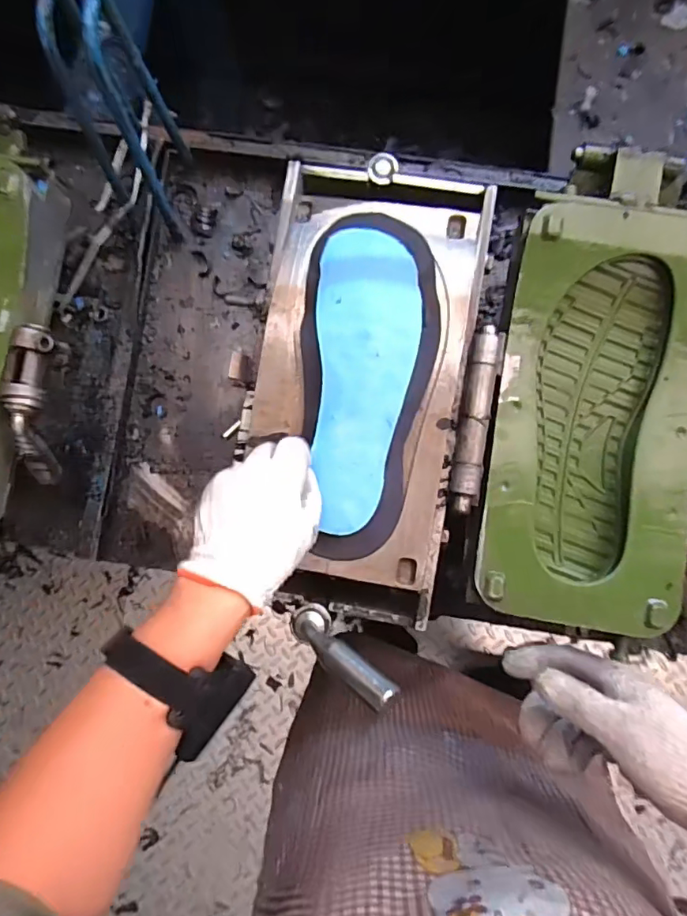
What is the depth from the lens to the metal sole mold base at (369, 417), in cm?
44.3
